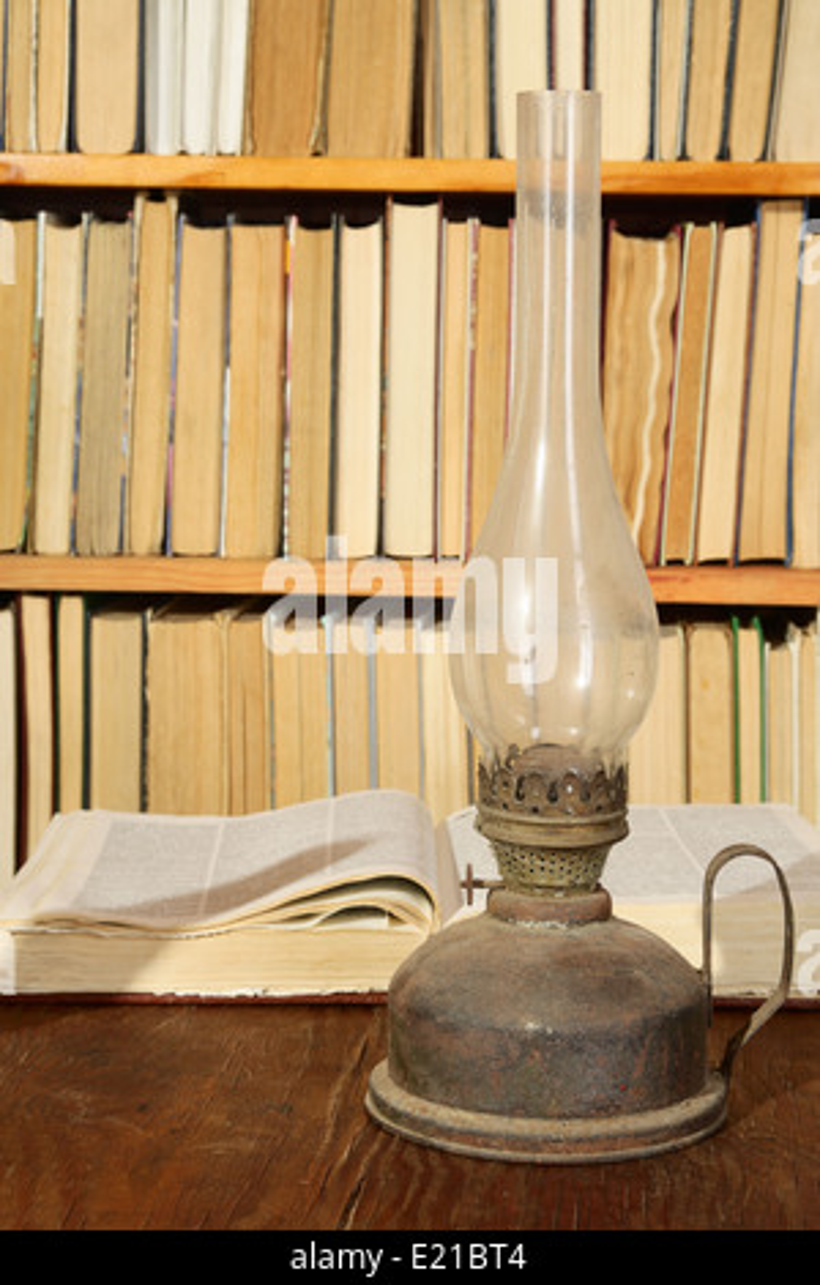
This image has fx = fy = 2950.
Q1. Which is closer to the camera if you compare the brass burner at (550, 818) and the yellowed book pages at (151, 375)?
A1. The brass burner.

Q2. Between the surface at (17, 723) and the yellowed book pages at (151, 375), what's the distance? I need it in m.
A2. Approx. 0.203 m.

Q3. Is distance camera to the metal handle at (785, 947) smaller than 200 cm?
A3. Yes.

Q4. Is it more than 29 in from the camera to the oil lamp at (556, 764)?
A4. Yes.

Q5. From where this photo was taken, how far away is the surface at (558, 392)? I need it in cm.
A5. Approx. 105.2 cm.

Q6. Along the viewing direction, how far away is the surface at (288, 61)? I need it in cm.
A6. Approx. 154.7 cm.

